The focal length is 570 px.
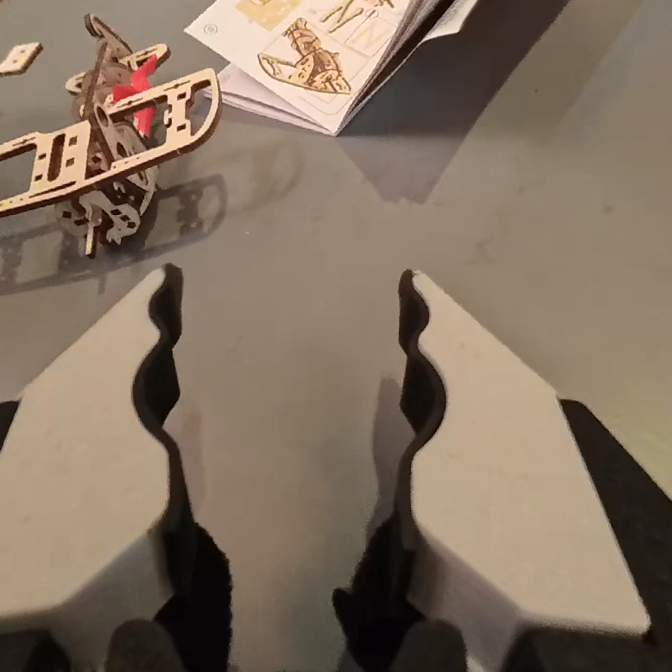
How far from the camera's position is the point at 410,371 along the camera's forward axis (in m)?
0.108

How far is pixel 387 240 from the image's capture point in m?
0.216

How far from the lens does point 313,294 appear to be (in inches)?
8.32

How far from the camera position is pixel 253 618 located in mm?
157

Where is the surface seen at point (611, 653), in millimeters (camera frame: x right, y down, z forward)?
(28, 33, 61)

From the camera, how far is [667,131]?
0.692ft

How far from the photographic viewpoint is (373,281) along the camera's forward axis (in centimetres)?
20.8

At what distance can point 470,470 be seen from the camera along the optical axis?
81mm

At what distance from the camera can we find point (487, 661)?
0.225ft

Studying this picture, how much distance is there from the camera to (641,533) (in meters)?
0.074
